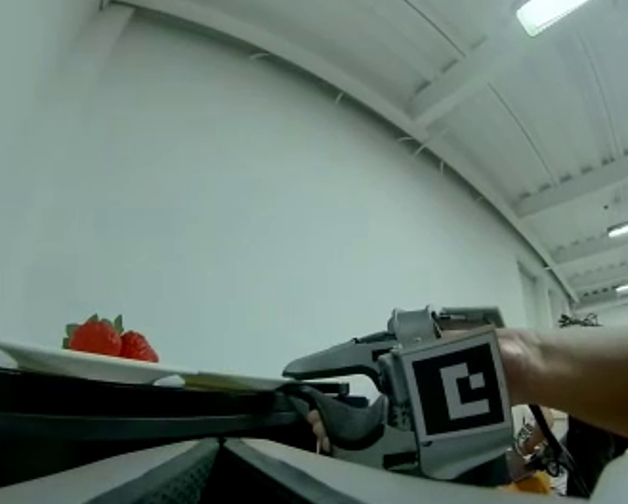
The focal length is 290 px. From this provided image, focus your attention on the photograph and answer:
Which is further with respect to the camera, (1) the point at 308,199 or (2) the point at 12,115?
(1) the point at 308,199

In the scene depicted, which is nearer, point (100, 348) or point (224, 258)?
point (100, 348)

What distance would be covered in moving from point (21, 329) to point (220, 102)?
4.032ft

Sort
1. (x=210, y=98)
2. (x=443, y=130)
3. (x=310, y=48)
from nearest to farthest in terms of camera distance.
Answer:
(x=210, y=98) → (x=310, y=48) → (x=443, y=130)

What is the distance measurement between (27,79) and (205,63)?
0.875m

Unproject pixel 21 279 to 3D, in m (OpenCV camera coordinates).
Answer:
(-0.817, 0.050, 0.546)

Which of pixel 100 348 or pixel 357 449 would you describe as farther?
pixel 357 449

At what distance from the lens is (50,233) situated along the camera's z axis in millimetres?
643

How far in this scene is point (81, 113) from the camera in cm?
81.7

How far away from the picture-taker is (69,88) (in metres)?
0.779

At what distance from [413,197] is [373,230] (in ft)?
1.743

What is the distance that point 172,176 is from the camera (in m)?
0.980

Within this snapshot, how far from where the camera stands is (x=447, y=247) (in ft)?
6.540

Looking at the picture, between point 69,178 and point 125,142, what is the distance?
258mm

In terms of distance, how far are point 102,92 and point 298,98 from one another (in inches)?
39.79

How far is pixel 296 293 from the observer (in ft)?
3.768

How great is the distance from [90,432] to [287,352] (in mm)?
982

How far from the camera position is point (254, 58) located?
1499 millimetres

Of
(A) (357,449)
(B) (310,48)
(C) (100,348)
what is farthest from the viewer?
(B) (310,48)

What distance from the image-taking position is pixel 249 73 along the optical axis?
1.421 m

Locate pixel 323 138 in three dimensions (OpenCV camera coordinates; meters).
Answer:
(0.068, -0.604, 1.567)

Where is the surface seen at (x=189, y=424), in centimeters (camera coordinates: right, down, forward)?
(-7.7, 11.6, 15.7)

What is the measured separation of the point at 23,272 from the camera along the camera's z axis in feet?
1.823
